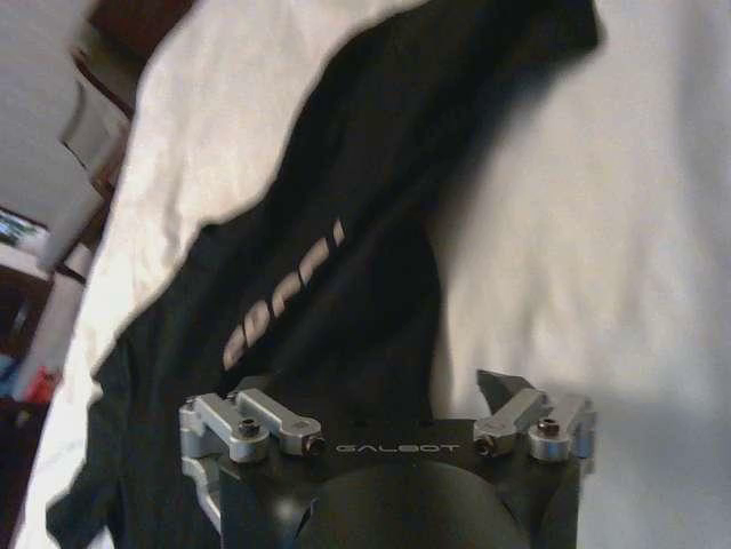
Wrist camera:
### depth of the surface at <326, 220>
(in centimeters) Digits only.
38.8

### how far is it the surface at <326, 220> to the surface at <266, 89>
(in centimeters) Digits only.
33.1

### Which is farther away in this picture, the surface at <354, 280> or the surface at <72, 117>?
surface at <72, 117>

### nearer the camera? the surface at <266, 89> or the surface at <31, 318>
surface at <266, 89>

